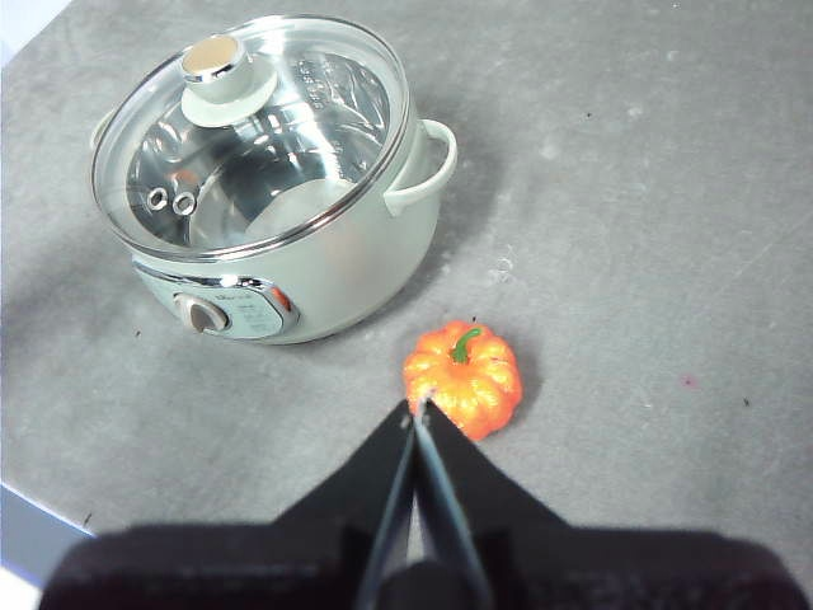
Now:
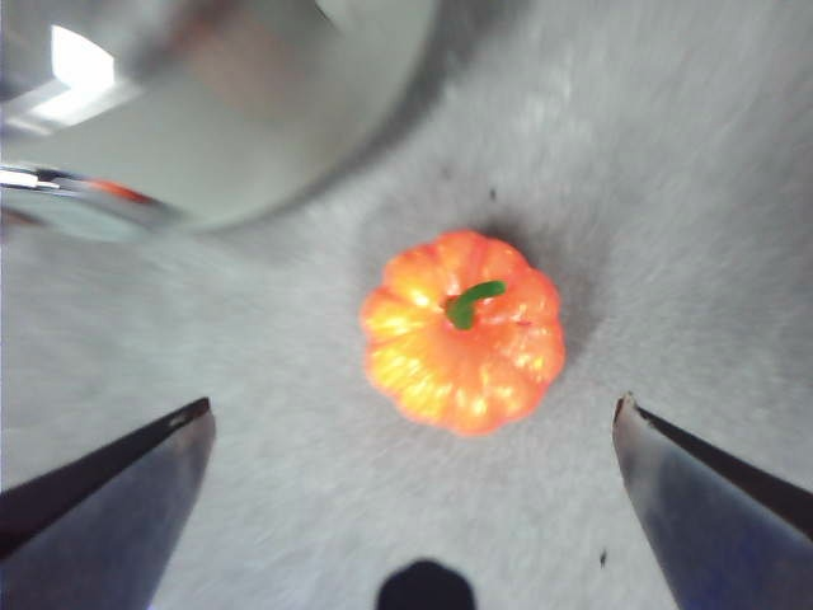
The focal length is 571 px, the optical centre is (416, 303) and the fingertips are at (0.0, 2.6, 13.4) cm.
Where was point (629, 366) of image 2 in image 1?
[563, 406]
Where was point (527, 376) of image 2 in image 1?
[499, 387]
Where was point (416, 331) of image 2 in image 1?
[434, 366]
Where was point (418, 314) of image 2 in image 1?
[435, 358]
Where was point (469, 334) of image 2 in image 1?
[464, 365]
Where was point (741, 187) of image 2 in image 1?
[610, 306]
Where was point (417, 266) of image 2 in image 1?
[434, 336]
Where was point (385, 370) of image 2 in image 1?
[418, 390]
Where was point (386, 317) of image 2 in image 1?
[417, 362]
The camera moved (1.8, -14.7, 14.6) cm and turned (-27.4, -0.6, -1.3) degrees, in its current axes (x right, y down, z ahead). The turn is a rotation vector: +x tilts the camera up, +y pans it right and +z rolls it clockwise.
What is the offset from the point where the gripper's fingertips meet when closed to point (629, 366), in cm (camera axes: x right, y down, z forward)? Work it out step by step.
Same point in image 1: (563, 406)
Lens distortion: small
Without the rotation = (563, 406) rotated by (27.4, 0.6, 1.3) degrees = (575, 130)
Parallax in y = 130 - 366 = -236 px
Pixels from centre = 130 - 303 = -173 px
Depth = (focal length * move down - pixels from centre * move ahead) / parallax = (571 * (-14.7) - (-173) * 14.6) / (-236) = (-8393.7 - (-2525.8)) / (-236) = -5867.9 / (-236) = 24.9 cm
Right of the camera = (x - centre x) * depth / focal length = (629 - 416) * 24.9 / 571 = 9.3 cm
Down from the camera = (y - centre y) * depth / focal length = (366 - 303) * 24.9 / 571 = 2.7 cm
From the fingertips = (right, down, depth) - fingertips = (9.3, 2.7, 24.9) - (0.0, 2.6, 13.4) = (9.3, 0.1, 11.5) cm
Would closing now pinch that exact spot? no
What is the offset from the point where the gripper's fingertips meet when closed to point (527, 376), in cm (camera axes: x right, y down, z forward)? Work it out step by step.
Same point in image 1: (499, 387)
Lens distortion: small
Without the rotation = (499, 387) rotated by (27.4, 0.6, 1.3) degrees = (510, 108)
Parallax in y = 108 - 376 = -268 px
Pixels from centre = 108 - 303 = -195 px
Depth = (focal length * move down - pixels from centre * move ahead) / parallax = (571 * (-14.7) - (-195) * 14.6) / (-268) = (-8393.7 - (-2847)) / (-268) = -5546.7 / (-268) = 20.7 cm
Right of the camera = (x - centre x) * depth / focal length = (527 - 416) * 20.7 / 571 = 4.0 cm
Down from the camera = (y - centre y) * depth / focal length = (376 - 303) * 20.7 / 571 = 2.6 cm
From the fingertips = (right, down, depth) - fingertips = (4.0, 2.6, 20.7) - (0.0, 2.6, 13.4) = (4.0, 0.0, 7.3) cm
Would closing now pinch that exact spot? no
